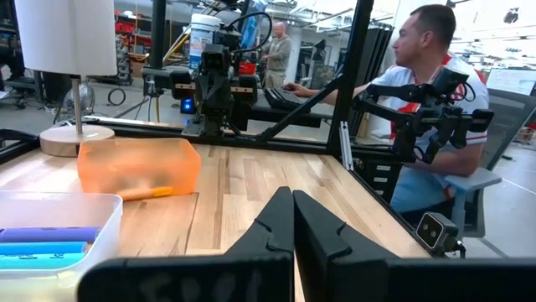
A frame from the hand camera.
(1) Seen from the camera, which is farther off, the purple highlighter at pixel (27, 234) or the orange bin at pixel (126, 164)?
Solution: orange bin
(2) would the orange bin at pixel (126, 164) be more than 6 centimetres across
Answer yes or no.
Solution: Yes
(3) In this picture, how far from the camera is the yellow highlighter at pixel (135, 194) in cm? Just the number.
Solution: 42.5
